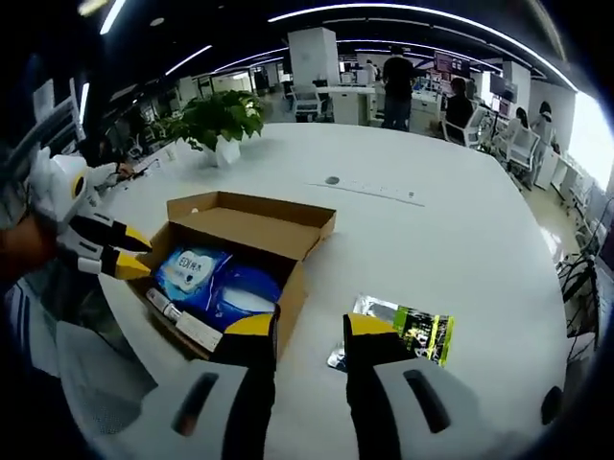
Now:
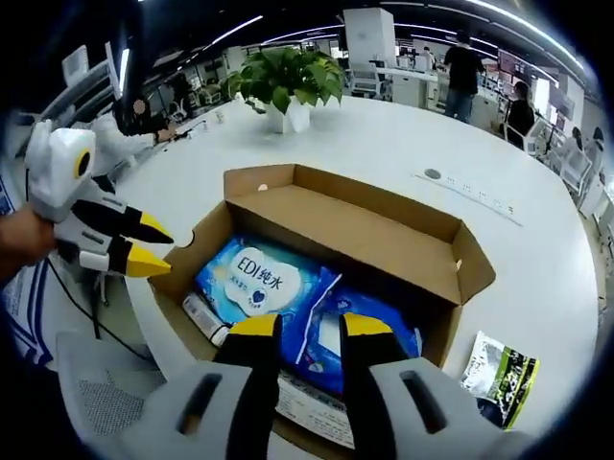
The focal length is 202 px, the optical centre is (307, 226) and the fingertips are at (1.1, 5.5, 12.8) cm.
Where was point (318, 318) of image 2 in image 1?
[223, 285]
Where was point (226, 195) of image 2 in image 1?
[169, 217]
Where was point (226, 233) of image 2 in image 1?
[171, 243]
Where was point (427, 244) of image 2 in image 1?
[303, 232]
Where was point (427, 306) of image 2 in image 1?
[283, 266]
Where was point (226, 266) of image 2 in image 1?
[173, 265]
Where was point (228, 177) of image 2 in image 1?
[170, 205]
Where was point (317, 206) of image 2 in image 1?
[231, 219]
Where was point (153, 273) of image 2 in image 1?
[137, 275]
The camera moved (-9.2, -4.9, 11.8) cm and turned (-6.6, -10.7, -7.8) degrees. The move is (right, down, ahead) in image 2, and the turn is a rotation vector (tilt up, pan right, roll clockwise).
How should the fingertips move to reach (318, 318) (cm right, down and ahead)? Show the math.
In image 1: (223, 285)
Lens distortion: small
With the camera's turn undone = (223, 285) rotated by (6.6, 10.7, 7.8) degrees = (261, 249)
Disparity in y = 249 - 318 = -69 px
Pixels from centre = 249 - 226 = 23 px
Depth = (focal length * move down - pixels from centre * move ahead) / disparity = (202 * (-4.9) - 23 * 11.8) / (-69) = (-989.8 - 271.4) / (-69) = -1261.2 / (-69) = 18.3 cm
Right of the camera ~ 1.1 cm
Down from the camera ~ 9.0 cm
Offset = (right, down, depth) - fingertips = (1.1, 9.0, 18.3) - (1.1, 5.5, 12.8) = (0.0, 3.5, 5.5) cm
Between the fingers? no
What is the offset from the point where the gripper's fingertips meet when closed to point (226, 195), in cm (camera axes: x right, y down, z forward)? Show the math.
In image 1: (169, 217)
Lens distortion: too large to triangulate
Depth by eye ~ 25.8 cm
Right of the camera ~ -11.0 cm
Down from the camera ~ -4.3 cm
Offset = (right, down, depth) - fingertips = (-11.0, -4.3, 25.8) - (1.1, 5.5, 12.8) = (-12.1, -9.8, 13.0) cm
Between the fingers? no
